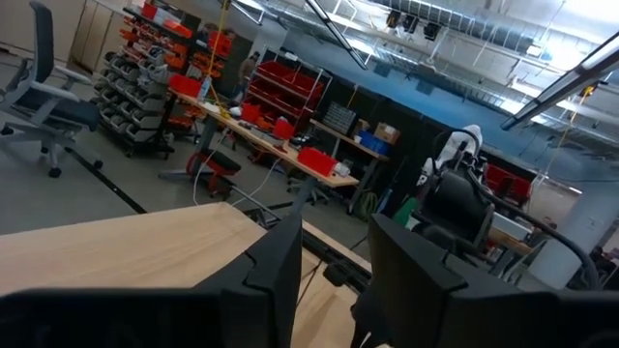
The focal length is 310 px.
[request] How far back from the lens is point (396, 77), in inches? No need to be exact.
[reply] Around 190in.
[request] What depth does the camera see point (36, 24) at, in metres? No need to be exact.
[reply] Around 1.95m.
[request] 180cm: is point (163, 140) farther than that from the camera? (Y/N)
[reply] Y.
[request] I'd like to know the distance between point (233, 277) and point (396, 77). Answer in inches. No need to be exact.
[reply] Around 204in.
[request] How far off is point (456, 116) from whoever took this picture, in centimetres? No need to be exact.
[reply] Around 459cm.
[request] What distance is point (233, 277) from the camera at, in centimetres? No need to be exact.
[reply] Around 6cm.
